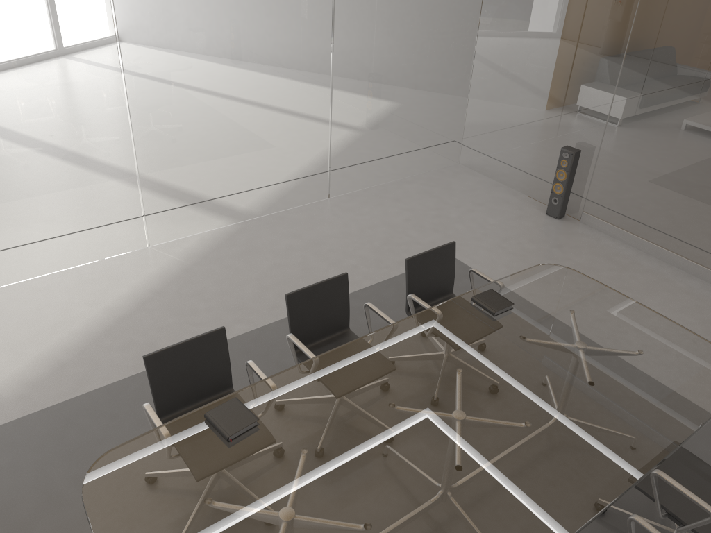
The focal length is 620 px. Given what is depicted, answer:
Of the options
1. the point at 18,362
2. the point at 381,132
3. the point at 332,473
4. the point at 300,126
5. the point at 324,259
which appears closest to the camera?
the point at 332,473

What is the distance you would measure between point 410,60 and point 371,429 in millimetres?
4435

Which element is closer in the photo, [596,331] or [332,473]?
[332,473]

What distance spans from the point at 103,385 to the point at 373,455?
6.88ft

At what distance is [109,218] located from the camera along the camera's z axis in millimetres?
4967

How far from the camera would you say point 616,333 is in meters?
3.34

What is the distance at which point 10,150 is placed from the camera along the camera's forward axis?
4305mm

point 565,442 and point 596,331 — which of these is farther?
point 596,331

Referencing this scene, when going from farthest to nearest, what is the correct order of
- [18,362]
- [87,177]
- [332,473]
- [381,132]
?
[381,132] → [87,177] → [18,362] → [332,473]

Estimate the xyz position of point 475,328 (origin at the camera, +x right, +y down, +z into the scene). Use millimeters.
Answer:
(646, 335, 3321)

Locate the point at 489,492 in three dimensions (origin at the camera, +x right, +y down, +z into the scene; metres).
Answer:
(0.53, 0.89, 2.42)

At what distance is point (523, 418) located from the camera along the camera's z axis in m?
2.77

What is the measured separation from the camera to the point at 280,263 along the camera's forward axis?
5176 millimetres

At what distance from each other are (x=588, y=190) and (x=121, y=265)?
170 inches

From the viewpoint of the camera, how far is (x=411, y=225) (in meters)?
5.88

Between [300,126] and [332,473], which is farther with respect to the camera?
[300,126]

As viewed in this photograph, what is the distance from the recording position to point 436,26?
612 cm

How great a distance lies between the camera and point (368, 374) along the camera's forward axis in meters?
2.97

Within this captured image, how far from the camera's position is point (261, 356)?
4.14 meters

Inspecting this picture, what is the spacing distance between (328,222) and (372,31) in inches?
71.2

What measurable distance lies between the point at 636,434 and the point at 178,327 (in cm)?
301

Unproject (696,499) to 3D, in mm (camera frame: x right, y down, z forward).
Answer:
(1398, 956, 2528)

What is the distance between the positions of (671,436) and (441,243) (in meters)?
3.09
